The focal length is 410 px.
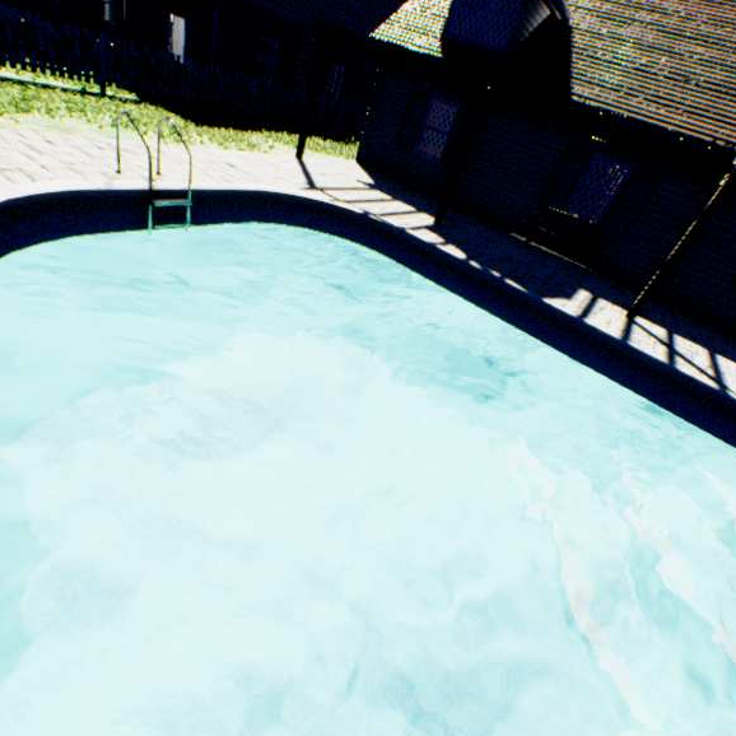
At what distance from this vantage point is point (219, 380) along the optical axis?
707 cm

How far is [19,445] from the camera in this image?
16.7 feet

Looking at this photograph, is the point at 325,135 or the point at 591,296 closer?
the point at 591,296

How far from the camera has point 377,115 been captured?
13179 mm

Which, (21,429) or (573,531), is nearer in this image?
(21,429)

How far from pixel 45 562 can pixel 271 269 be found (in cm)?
673

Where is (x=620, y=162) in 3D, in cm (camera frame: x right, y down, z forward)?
(636, -519, 1016)

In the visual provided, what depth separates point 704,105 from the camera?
9.44 metres

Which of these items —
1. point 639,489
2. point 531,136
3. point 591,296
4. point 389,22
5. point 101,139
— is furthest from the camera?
point 389,22

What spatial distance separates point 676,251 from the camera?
7.66m

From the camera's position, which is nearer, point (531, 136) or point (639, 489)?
point (639, 489)

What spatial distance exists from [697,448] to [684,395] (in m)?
0.99

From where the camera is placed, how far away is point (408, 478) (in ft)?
21.6

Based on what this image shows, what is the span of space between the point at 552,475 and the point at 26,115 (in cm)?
1194

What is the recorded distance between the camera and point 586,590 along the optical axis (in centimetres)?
564

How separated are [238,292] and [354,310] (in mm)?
2752

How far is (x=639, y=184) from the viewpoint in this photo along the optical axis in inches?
397

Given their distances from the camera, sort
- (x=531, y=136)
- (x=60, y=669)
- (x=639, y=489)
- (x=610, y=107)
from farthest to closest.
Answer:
1. (x=531, y=136)
2. (x=610, y=107)
3. (x=639, y=489)
4. (x=60, y=669)

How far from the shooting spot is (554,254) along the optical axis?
1155cm

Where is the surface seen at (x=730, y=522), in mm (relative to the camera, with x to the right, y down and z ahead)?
(5392, 2297, 6178)

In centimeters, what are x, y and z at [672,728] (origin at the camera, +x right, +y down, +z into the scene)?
(330, 391, 456)

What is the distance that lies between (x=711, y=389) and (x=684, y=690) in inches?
166

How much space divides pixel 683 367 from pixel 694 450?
142cm
